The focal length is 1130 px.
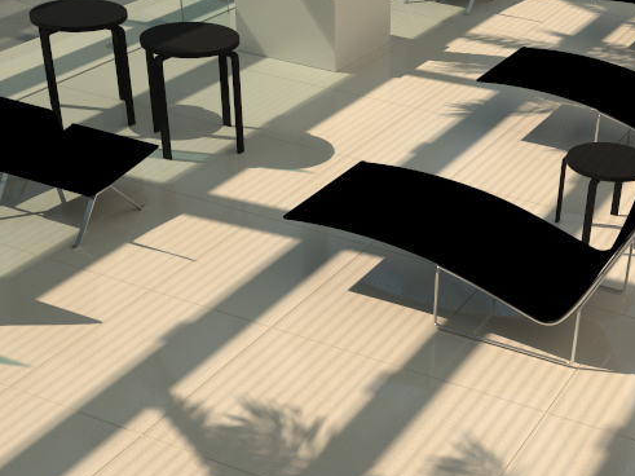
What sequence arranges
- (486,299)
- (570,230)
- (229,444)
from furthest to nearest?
(570,230), (486,299), (229,444)

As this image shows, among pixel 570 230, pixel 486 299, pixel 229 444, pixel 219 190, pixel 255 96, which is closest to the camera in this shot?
pixel 229 444

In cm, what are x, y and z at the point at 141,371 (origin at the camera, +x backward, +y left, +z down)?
(-596, 91, 70)

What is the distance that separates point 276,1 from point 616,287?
180 inches

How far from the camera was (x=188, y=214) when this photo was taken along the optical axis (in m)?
7.59

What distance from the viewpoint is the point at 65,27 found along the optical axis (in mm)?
8458

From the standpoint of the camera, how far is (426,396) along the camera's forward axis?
5.72 meters

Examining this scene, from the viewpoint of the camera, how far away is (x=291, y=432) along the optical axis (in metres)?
5.46

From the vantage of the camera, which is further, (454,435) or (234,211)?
(234,211)

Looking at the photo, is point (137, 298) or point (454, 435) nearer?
point (454, 435)

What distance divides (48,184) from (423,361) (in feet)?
8.86

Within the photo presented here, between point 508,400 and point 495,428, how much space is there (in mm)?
260

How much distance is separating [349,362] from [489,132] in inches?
135

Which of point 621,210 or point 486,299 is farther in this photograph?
point 621,210

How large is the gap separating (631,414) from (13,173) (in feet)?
13.5

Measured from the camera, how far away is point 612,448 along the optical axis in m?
5.30

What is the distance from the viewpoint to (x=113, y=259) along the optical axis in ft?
23.1

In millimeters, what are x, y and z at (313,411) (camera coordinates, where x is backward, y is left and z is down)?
(-5614, 24, 865)

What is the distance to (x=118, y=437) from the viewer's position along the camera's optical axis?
5.46m

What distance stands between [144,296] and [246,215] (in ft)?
3.86

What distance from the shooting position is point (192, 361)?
19.8 ft

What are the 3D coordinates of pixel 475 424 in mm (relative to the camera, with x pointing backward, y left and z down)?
(-5491, -775, 918)

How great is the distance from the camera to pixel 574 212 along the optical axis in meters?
7.62
